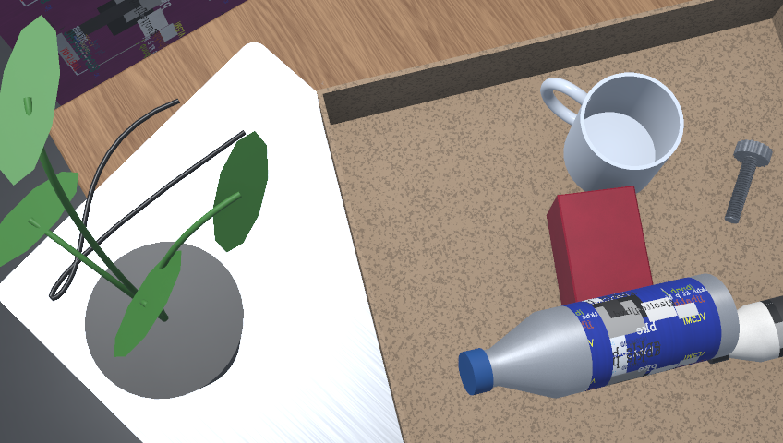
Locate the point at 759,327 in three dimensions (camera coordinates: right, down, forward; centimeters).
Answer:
(27.6, 7.9, 78.7)

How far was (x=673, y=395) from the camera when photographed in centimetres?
82.2

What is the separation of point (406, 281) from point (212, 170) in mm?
187

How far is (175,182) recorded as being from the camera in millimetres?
867

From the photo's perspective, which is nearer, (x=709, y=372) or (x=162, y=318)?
(x=162, y=318)

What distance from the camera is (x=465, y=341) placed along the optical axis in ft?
2.735

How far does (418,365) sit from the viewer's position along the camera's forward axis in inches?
32.62

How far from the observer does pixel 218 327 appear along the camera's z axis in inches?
29.07

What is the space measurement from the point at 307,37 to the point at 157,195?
7.37 inches

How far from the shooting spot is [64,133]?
2.901 feet

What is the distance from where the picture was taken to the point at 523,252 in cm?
85.2

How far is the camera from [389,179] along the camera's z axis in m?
0.868

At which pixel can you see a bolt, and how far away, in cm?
(750, 161), 85.1 cm

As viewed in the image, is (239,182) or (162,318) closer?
(239,182)

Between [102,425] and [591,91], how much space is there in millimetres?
965

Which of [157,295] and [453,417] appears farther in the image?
[453,417]

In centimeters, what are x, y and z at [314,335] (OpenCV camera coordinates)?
(-6.2, 9.1, 83.8)

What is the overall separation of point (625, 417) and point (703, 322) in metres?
0.125
